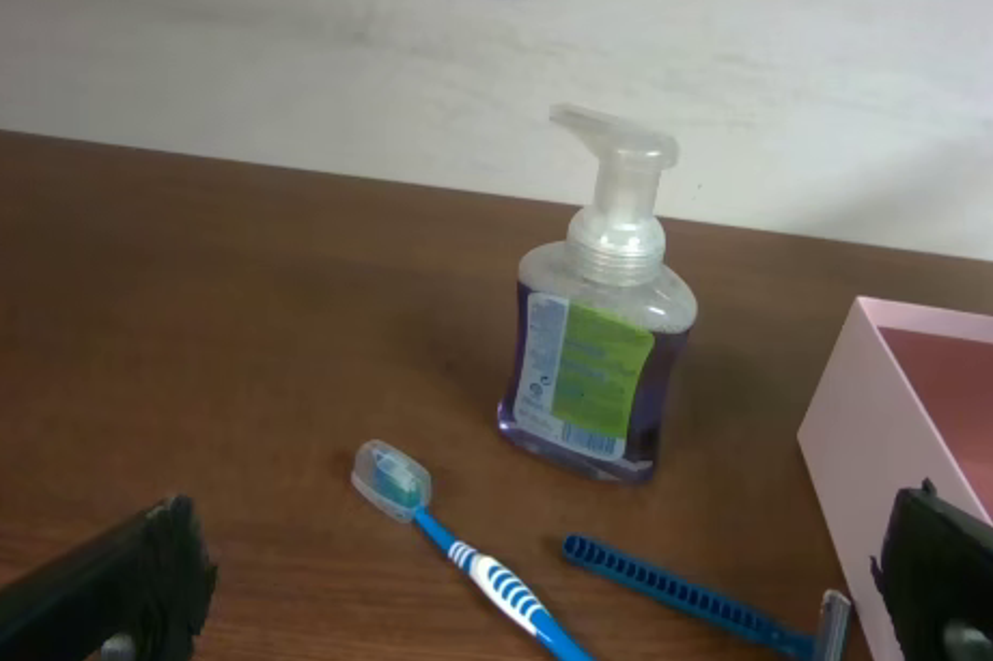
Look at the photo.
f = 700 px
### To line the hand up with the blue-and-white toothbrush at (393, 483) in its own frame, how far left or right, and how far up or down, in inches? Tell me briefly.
It's 2.7 in left and 5.4 in down.

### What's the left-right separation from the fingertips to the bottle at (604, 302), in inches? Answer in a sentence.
With respect to the gripper tips, the lateral displacement of the bottle at (604, 302) is 0.9 in right.

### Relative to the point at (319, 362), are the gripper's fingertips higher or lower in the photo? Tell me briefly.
The gripper's fingertips are lower in the photo.

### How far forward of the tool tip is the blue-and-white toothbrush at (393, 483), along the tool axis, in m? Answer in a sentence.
The blue-and-white toothbrush at (393, 483) lies ahead of the gripper tips, along the gripper axis, by 0.160 m.

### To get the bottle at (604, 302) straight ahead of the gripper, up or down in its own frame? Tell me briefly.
Move the gripper down.

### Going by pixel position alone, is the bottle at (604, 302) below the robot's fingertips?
No.

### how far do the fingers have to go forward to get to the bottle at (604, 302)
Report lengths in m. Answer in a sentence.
Counting only the direction the gripper points, the bottle at (604, 302) is ahead of the jaw tips by 0.188 m.

